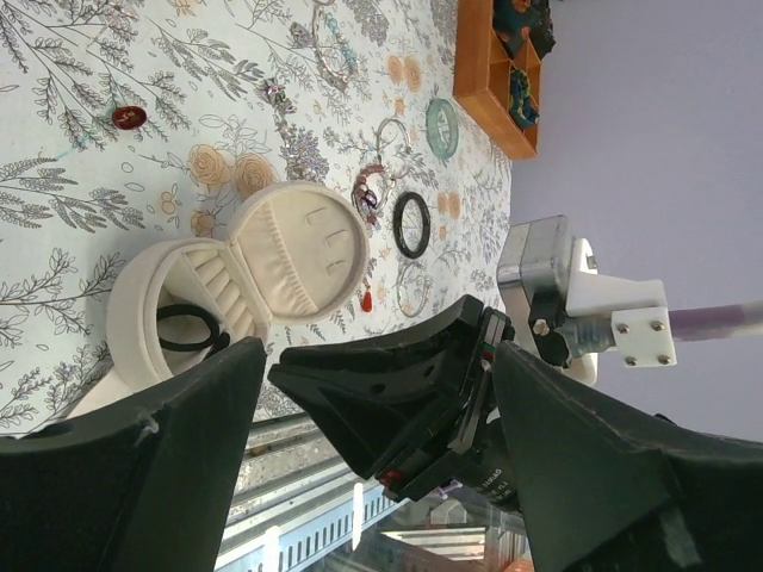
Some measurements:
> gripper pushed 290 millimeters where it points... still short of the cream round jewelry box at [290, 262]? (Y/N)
N.
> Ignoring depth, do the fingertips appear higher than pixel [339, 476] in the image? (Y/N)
Y.
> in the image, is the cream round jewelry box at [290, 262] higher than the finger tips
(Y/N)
Y.
